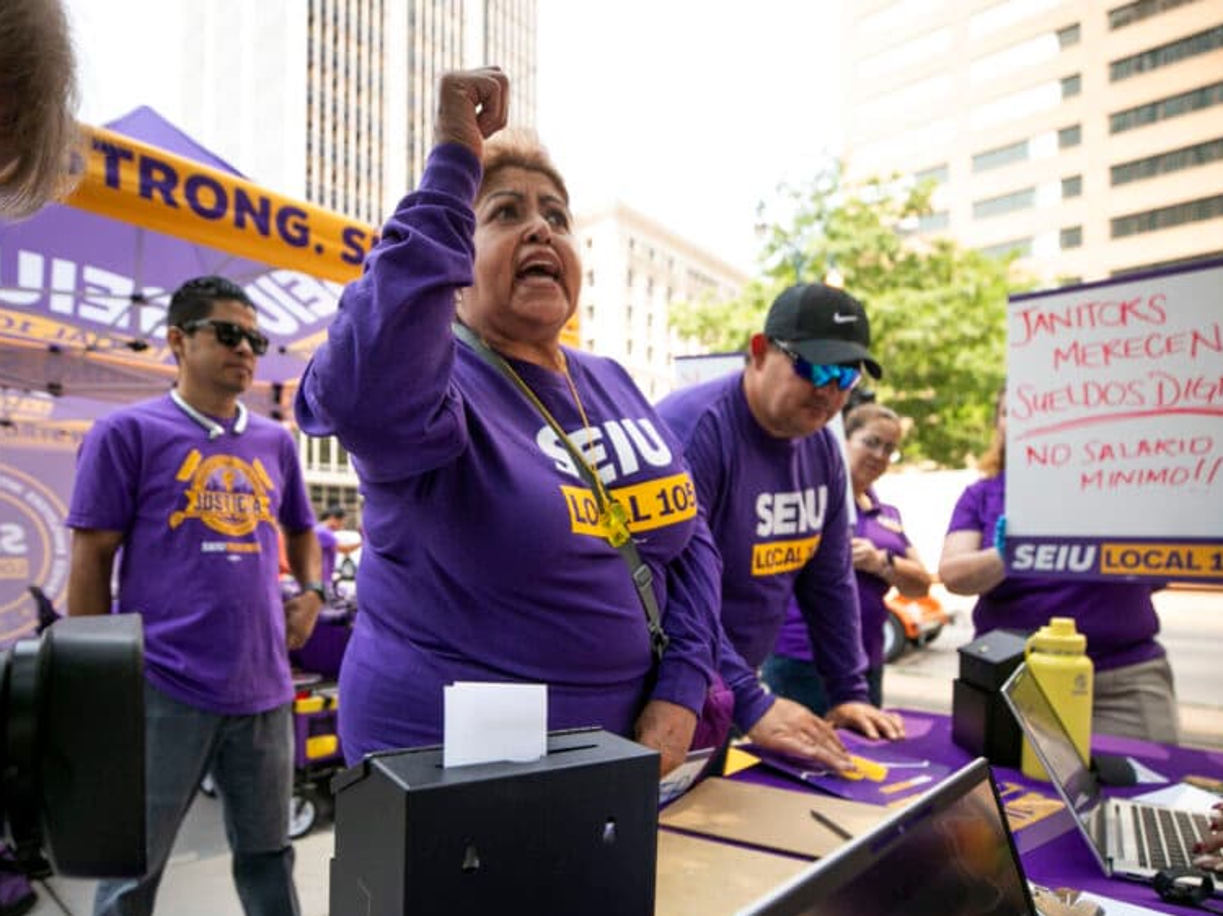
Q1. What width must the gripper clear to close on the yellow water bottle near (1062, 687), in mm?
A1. I'd estimate 79 millimeters.

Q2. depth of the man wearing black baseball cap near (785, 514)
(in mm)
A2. The man wearing black baseball cap near (785, 514) sits about 1644 millimeters away.

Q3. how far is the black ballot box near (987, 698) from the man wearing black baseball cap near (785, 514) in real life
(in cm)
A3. About 43.1 centimeters.

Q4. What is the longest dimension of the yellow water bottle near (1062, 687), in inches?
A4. Maybe 9.4 inches.

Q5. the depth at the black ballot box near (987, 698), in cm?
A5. The black ballot box near (987, 698) sits about 146.3 centimeters away.

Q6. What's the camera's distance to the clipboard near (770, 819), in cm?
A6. It's about 113.7 centimeters away.

